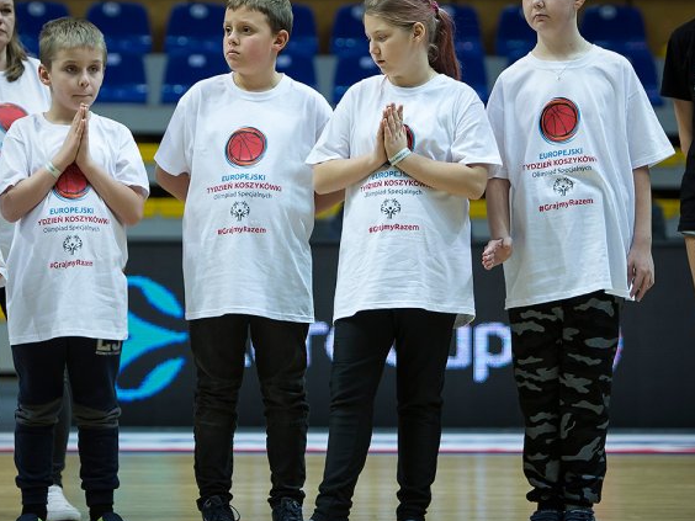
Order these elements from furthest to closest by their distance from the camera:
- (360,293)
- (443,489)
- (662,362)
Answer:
(662,362), (443,489), (360,293)

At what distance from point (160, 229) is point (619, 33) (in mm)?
4353

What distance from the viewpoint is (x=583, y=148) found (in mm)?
7324

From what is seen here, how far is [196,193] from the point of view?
743 cm

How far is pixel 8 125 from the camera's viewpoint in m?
8.67

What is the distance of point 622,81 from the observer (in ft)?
24.5

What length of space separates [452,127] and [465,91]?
123mm

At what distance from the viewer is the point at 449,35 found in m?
7.52

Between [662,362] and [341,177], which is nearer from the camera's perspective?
[341,177]

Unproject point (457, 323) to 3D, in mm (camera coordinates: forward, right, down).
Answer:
(7232, 307, 175)

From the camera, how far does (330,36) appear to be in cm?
2098

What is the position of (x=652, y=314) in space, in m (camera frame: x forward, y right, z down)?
(13.45, 1.58, 0.28)

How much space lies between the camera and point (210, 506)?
7227 millimetres

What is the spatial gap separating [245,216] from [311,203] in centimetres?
29

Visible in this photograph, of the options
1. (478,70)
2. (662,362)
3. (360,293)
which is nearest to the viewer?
(360,293)

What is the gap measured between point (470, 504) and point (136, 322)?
498cm

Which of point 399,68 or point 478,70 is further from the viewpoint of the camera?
point 478,70

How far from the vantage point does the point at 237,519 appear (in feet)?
24.4

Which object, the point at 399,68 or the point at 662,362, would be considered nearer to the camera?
the point at 399,68

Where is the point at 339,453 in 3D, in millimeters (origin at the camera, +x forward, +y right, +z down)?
(7006, -22, 521)

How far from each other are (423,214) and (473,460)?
450cm

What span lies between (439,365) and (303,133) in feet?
2.82

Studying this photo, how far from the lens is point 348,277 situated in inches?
281
